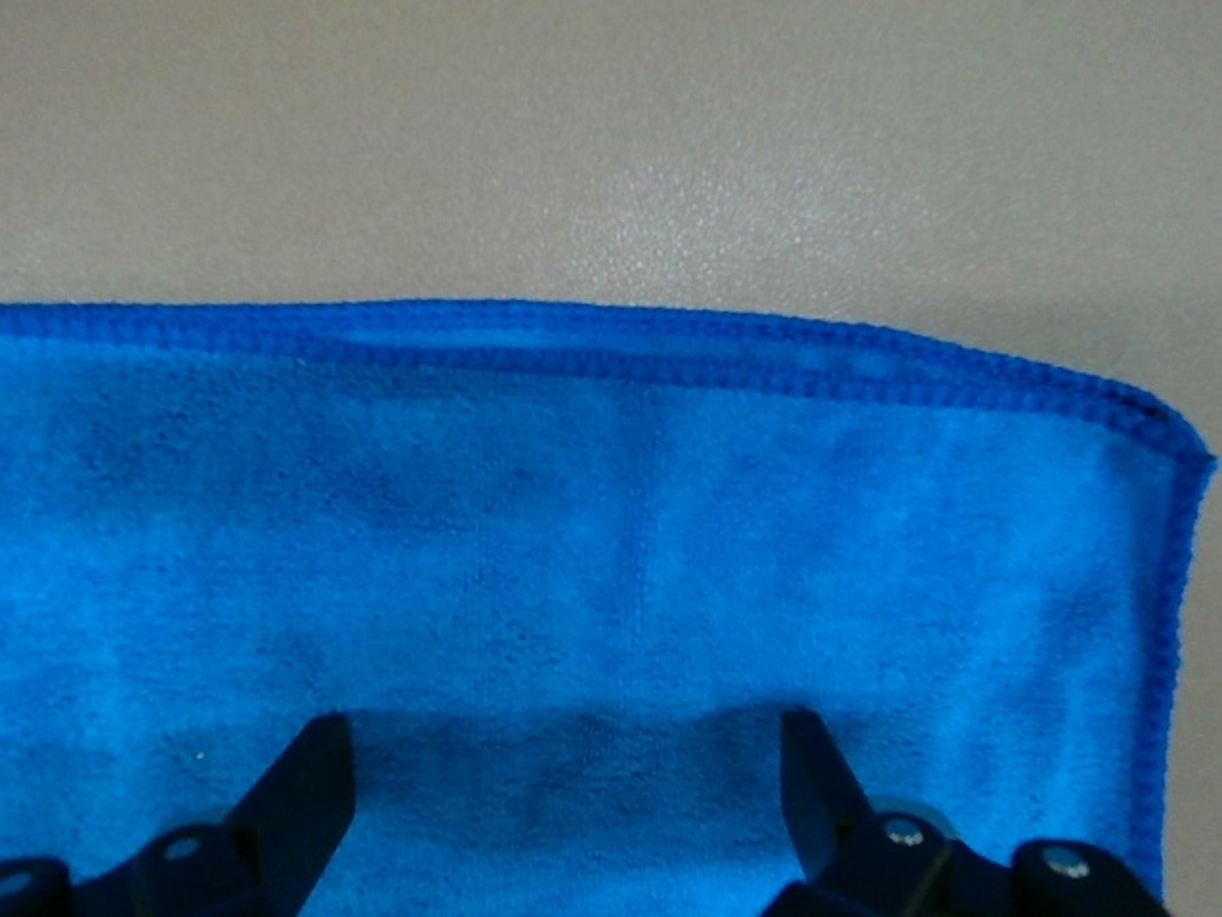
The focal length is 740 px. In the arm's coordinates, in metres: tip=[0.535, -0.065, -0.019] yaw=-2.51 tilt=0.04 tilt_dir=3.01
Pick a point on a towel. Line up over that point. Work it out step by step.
Towel: at (562, 543)
Where the gripper would land: (566, 730)
Offset right in the image ≈ 0.000 m
Offset up in the image ≈ 0.047 m
Image right, in the arm's axes = (cos(yaw), sin(yaw)) = (cos(-2.51), sin(-2.51)) = (-0.807, -0.590)
Image up, in the arm's axes = (-sin(yaw), cos(yaw)) = (0.590, -0.807)
Move = offset right × image right + offset up × image up = 0.000 × (-0.807, -0.590) + 0.047 × (0.590, -0.807) = (0.028, -0.038) m
New position = tip + move = (0.535, -0.065) + (0.028, -0.038) = (0.563, -0.103) m
Length of the move = √(0.028² + (-0.038)²) = 0.047 m
Lined up before moving (within 0.02 m)? 0.047 ≥ 0.02, so no
